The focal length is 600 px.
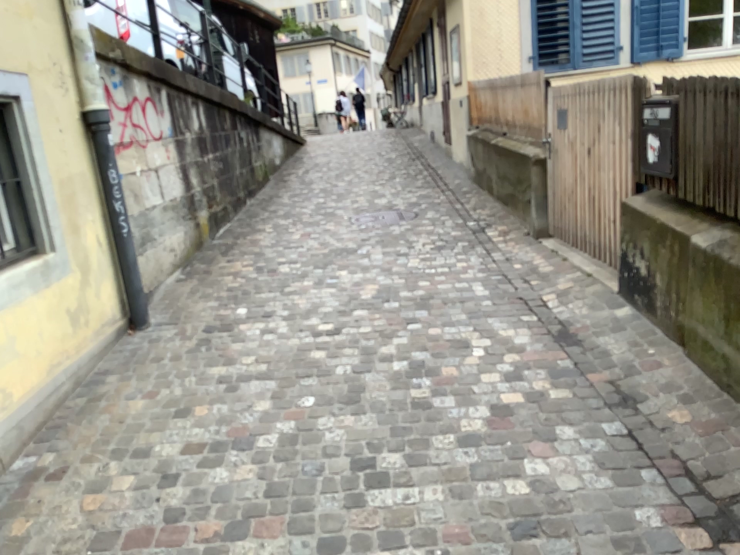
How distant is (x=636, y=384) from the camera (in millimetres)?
2691

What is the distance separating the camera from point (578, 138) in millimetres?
4184

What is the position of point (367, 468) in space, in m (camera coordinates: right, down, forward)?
(0.01, 0.73, 2.31)

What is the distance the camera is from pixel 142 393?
120 inches

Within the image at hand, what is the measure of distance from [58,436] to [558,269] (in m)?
3.28

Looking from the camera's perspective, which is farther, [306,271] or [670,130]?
[306,271]

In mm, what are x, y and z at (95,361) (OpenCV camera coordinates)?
(-1510, 471, 3396)

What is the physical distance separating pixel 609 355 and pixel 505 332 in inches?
23.2

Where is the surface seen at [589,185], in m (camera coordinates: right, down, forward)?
(1.53, -0.63, 4.08)

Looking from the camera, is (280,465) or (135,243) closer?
(280,465)

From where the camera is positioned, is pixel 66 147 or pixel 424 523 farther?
pixel 66 147

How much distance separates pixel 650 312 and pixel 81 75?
3490 mm

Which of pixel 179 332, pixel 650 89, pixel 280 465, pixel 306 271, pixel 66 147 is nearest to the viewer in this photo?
pixel 280 465

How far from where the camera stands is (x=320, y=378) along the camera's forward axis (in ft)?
9.92

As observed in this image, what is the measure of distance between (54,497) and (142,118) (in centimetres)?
316

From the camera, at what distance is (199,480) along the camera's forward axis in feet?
7.64

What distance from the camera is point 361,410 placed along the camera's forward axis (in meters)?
2.71

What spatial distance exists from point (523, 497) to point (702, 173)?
5.48 feet

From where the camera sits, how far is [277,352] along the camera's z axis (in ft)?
11.0

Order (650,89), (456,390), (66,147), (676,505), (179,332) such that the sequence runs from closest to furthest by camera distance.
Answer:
(676,505), (456,390), (650,89), (66,147), (179,332)

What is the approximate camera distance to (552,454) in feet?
7.55

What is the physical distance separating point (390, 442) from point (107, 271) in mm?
2175

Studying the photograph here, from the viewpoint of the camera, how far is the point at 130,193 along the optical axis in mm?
4012
